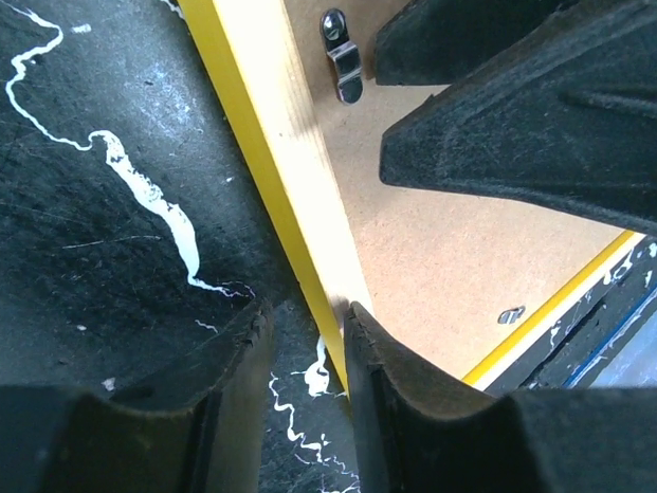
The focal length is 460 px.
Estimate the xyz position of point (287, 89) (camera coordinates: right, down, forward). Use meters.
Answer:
(-0.009, -0.035, 0.103)

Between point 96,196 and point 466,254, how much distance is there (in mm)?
146

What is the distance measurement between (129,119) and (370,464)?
0.09m

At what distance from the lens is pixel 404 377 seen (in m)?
0.08

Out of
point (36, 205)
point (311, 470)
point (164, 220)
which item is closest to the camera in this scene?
point (36, 205)

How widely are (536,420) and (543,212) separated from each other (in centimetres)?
21.0

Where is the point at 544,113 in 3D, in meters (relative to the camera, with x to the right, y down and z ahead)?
(0.037, -0.023, 0.080)

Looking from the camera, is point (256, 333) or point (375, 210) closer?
point (256, 333)

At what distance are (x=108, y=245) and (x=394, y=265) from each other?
0.10 meters

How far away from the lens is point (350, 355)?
0.364 ft

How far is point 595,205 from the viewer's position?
0.293 ft

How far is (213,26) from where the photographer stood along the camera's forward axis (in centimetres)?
9.4

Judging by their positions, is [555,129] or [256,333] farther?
[256,333]

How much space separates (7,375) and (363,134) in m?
0.12

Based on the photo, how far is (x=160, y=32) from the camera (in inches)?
3.95

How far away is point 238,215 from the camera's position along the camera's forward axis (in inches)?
5.24

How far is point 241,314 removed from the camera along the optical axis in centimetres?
12.5

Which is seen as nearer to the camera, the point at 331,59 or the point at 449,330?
the point at 331,59

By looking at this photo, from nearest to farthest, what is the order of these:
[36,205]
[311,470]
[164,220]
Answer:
[36,205] → [164,220] → [311,470]

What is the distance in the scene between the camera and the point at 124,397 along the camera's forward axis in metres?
0.07

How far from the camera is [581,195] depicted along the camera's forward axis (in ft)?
0.30

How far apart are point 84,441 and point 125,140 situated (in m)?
0.09

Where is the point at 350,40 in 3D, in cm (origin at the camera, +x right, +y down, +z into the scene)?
(0.6, -5.3, 11.9)
